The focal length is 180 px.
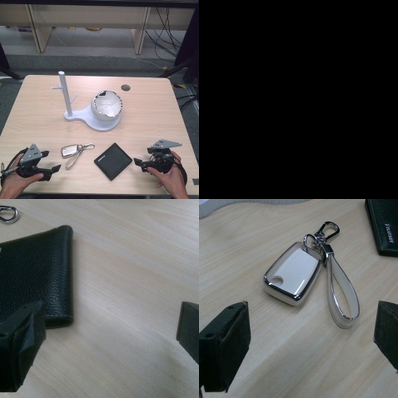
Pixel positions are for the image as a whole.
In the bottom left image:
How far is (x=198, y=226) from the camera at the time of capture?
0.560 ft

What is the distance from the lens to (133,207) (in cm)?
19.6

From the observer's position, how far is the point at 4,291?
0.146 metres

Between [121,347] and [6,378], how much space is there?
0.081 m

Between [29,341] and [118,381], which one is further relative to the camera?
[118,381]

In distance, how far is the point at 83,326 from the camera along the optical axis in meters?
0.139

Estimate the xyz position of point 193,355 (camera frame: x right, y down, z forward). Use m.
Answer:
(0.043, 0.026, 0.084)

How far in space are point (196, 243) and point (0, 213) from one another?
231 millimetres

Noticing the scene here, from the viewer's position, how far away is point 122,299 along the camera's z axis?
0.478 feet

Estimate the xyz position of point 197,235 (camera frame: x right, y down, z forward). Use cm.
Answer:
(8.9, -5.7, 16.6)

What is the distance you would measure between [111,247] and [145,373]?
114mm

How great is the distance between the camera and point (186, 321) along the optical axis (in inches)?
3.43

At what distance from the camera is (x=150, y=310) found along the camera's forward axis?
0.454 feet

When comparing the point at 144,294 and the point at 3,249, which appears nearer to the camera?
the point at 144,294

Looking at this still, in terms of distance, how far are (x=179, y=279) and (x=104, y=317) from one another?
0.068 meters

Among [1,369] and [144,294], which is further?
[144,294]

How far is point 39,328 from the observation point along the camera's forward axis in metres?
0.083
